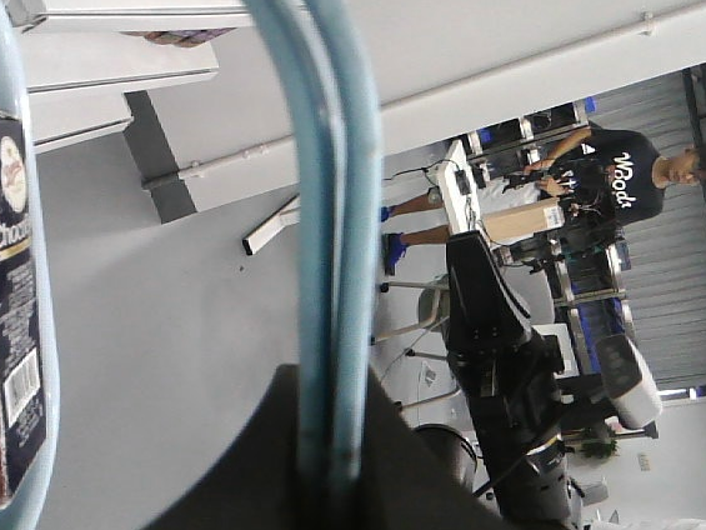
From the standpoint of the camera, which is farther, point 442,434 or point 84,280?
point 84,280

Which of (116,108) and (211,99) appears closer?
(116,108)

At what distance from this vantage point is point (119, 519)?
4.401ft

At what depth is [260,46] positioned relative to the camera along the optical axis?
4.619 feet

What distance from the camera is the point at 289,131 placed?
1483 millimetres

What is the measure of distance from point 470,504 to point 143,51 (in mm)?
1073

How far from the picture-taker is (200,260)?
1814 mm

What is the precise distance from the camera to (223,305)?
1.89 meters

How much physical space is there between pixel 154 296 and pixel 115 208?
0.25m

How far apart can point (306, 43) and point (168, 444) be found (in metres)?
1.60

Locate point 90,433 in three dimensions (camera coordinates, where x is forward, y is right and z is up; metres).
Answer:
(1.309, -0.564, -0.362)

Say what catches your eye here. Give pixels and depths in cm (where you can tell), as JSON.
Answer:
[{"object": "person", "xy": [622, 176]}, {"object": "handles", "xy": [335, 203], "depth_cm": 8.7}]

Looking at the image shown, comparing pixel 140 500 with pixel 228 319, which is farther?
pixel 228 319

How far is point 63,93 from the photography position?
0.84 meters

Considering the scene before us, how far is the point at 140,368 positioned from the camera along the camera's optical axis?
1.49 metres

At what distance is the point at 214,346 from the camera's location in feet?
5.90

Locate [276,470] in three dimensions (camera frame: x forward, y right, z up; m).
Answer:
(0.083, -0.010, -0.028)

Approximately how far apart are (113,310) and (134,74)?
65.3cm
